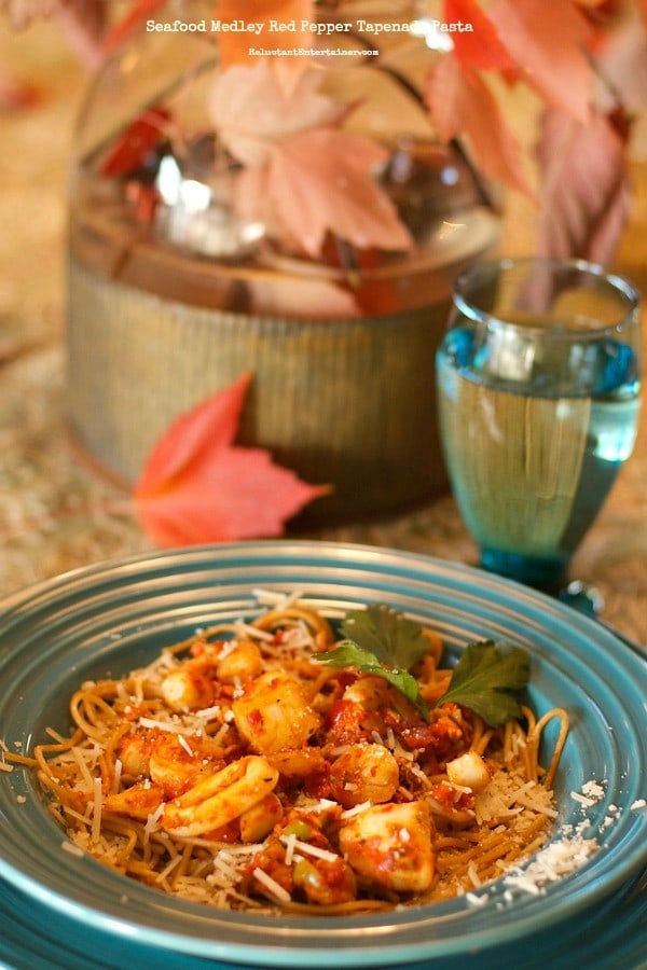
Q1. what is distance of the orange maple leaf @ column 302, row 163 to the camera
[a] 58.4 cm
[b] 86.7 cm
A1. b

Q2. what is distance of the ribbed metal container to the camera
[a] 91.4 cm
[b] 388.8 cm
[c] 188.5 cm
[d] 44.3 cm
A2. a

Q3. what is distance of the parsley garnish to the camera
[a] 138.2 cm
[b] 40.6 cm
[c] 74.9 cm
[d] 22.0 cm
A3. c

